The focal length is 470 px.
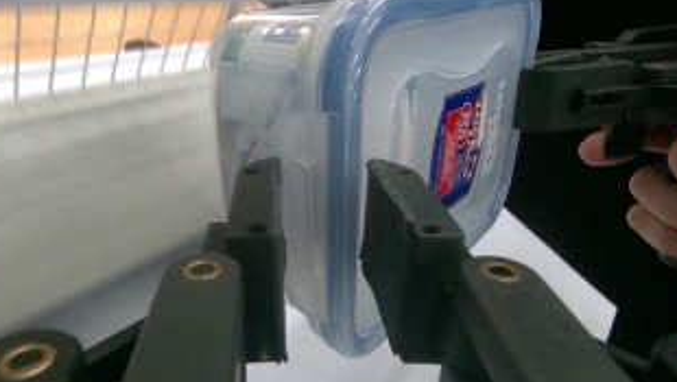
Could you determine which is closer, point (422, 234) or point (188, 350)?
point (188, 350)

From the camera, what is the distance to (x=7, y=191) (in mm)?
262

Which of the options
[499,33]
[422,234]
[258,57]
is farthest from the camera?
[499,33]

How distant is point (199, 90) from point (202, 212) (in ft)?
0.479

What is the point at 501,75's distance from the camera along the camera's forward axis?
18.2 centimetres

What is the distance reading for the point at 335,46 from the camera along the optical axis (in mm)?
104

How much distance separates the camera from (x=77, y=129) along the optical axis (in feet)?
1.047

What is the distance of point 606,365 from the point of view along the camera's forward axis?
0.059 metres

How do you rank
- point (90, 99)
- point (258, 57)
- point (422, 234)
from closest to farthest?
1. point (422, 234)
2. point (258, 57)
3. point (90, 99)

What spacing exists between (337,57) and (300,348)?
251mm

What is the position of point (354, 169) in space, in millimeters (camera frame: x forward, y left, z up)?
(112, -4, 5)

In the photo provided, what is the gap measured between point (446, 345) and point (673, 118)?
14.4cm

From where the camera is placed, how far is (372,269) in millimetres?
103

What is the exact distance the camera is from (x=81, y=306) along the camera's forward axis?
255mm

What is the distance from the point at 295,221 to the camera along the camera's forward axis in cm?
12.4

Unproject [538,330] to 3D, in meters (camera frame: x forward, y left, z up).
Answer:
(0.065, -0.026, -0.019)

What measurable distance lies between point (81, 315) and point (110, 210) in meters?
0.070

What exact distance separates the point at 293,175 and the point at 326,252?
0.021m

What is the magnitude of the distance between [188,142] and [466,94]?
0.847 feet

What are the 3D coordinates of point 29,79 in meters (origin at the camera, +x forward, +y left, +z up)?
(0.329, 0.228, 0.083)

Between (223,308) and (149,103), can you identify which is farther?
(149,103)

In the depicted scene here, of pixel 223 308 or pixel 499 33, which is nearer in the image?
pixel 223 308

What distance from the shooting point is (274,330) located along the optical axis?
0.085m
